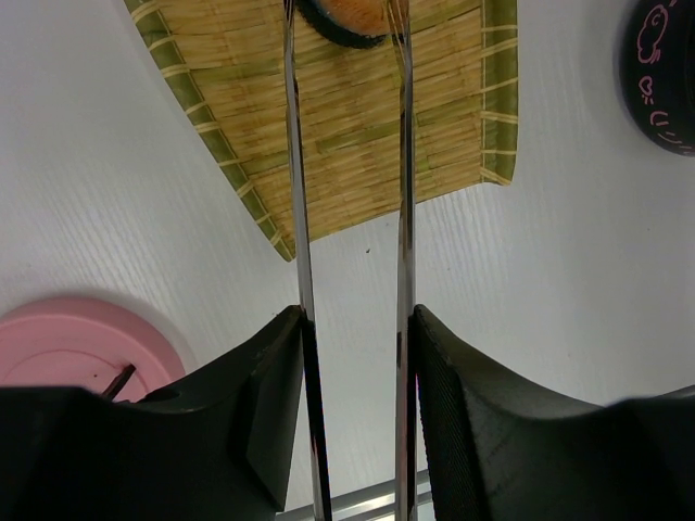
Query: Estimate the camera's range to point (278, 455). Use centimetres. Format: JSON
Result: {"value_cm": 10.4}
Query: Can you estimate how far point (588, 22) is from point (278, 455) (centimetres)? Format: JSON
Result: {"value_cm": 26.5}
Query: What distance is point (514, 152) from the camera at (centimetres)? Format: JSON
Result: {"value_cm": 21.2}
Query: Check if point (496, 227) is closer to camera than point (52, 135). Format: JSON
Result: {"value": false}
